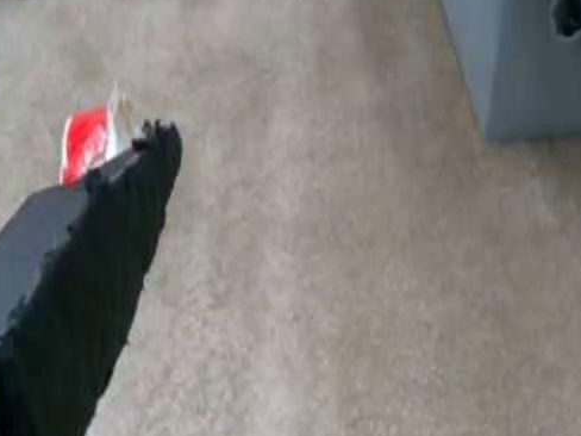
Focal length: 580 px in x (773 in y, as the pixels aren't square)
Depth-wise, of the spot at 423,422 and the spot at 486,185, the nearer is the spot at 423,422.
A string stretched from the spot at 436,229 to the spot at 423,422 would measure 0.152 m.
The spot at 423,78 has a depth from the camera of 0.670 m.
The depth gap between the spot at 436,229 and the farther spot at 328,4 is 0.230 m.
Out of the spot at 43,363 and the spot at 482,373, the one further from the camera is the spot at 482,373.
distance from the spot at 486,185 to the spot at 43,363 is roughly 0.543 m
